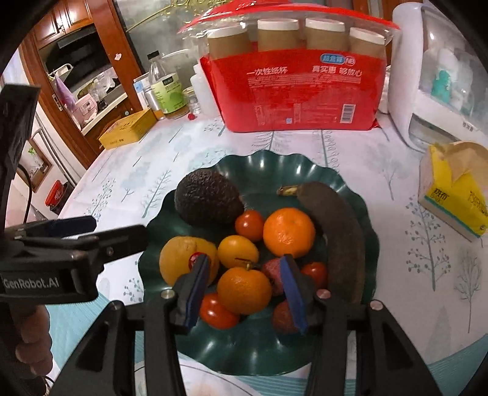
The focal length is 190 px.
The avocado at (207, 201) measures 64 mm across.
The real-world distance between the avocado at (207, 201) and the dark overripe banana at (339, 238) is approximately 117 mm.
The distance separating the small yellow fruit at (238, 251) and the dark green scalloped bowl at (259, 350) is roughly 88 mm.
